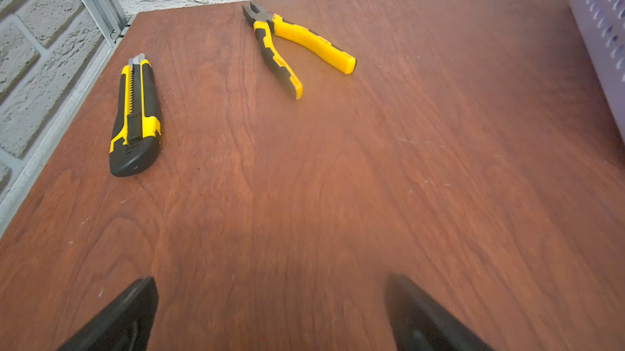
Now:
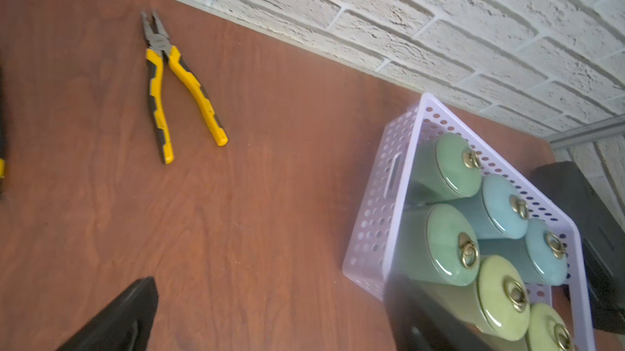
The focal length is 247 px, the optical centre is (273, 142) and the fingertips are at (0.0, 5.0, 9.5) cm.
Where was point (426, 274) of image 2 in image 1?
out of view
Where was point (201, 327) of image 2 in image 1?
[412, 269]
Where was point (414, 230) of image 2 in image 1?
out of view
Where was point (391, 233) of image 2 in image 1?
out of view
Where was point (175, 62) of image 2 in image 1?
[279, 21]
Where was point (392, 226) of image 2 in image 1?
out of view
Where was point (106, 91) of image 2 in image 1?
[228, 65]
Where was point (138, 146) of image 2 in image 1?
[264, 94]
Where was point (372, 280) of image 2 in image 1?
out of view
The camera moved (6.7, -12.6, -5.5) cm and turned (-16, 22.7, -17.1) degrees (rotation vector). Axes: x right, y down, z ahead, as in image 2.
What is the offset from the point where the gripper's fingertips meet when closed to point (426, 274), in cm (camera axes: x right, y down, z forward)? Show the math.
In image 1: out of view, so can't triangulate
Estimated depth ≈ 26.4 cm
Right of the camera ≈ 16.4 cm
Down from the camera ≈ 13.2 cm
Offset = (right, down, depth) - fingertips = (16.4, 13.2, 26.4) - (0.0, 5.0, 9.5) = (16.4, 8.2, 16.9) cm
Between the fingers? no
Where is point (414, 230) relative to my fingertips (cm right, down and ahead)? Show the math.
In image 1: out of view, so can't triangulate
Estimated depth ≈ 28.1 cm
Right of the camera ≈ 16.1 cm
Down from the camera ≈ 9.3 cm
Offset = (right, down, depth) - fingertips = (16.1, 9.3, 28.1) - (0.0, 5.0, 9.5) = (16.1, 4.3, 18.6) cm
Between the fingers? no
